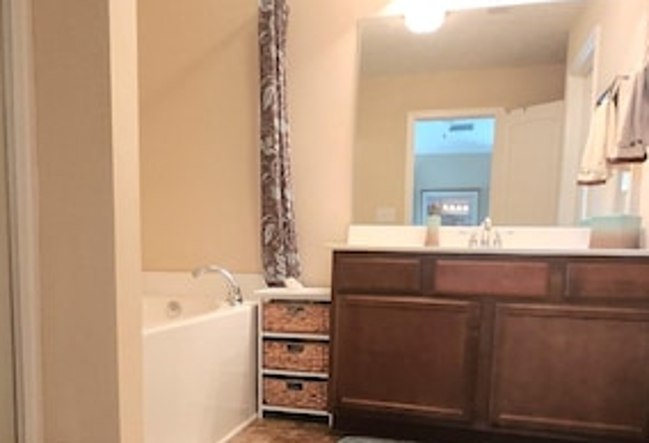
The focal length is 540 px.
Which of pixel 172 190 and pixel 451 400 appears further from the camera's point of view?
pixel 172 190

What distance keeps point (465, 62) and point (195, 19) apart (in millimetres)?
1368

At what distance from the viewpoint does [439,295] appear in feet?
7.04

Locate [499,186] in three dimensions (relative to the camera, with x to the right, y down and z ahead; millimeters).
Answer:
(761, -138, 2593)

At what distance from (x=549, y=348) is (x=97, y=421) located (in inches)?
62.7

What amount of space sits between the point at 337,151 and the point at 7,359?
1808mm

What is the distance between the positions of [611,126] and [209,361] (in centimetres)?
187

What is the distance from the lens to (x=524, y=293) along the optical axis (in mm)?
2081

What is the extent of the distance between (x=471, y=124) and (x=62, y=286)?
197cm

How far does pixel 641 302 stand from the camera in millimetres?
2002

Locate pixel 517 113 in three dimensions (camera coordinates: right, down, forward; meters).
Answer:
(0.84, -0.47, 2.63)

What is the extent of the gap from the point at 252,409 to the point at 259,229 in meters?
0.91

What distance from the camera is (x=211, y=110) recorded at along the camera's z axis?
9.32ft

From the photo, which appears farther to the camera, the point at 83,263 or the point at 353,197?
the point at 353,197

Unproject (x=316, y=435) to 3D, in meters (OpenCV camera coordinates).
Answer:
(-0.05, 0.92, 2.22)

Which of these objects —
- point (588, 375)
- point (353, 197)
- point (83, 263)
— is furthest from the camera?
point (353, 197)

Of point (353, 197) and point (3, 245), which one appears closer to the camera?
point (3, 245)

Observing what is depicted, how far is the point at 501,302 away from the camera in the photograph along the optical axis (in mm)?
2096

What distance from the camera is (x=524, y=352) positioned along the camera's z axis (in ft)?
6.76

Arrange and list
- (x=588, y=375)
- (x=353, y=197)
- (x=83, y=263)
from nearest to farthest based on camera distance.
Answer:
1. (x=83, y=263)
2. (x=588, y=375)
3. (x=353, y=197)

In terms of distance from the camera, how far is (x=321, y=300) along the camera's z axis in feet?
7.75

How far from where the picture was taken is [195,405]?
73.1 inches

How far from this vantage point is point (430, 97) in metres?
2.69
